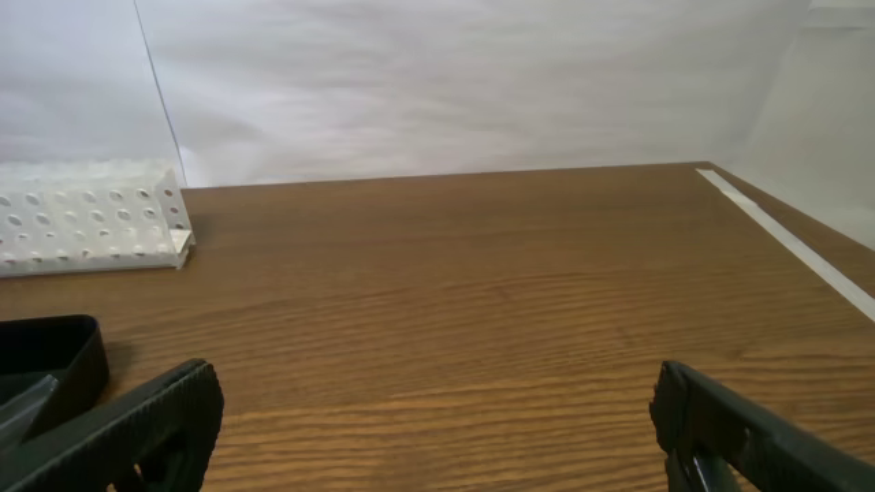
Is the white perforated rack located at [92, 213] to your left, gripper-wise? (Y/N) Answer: Y
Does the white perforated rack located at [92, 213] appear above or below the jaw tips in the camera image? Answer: above
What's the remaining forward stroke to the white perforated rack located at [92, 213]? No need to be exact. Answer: 10 in
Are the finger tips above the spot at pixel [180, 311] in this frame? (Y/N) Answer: N
